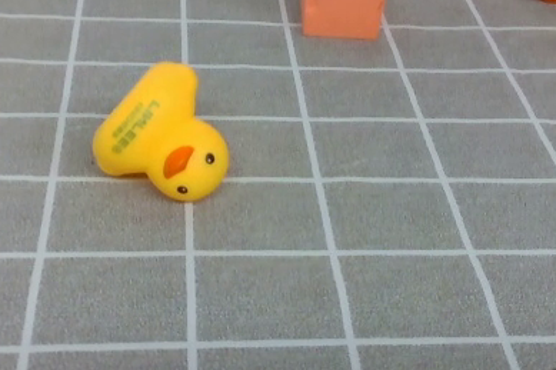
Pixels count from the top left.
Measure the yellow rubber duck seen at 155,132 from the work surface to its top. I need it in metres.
0.042 metres
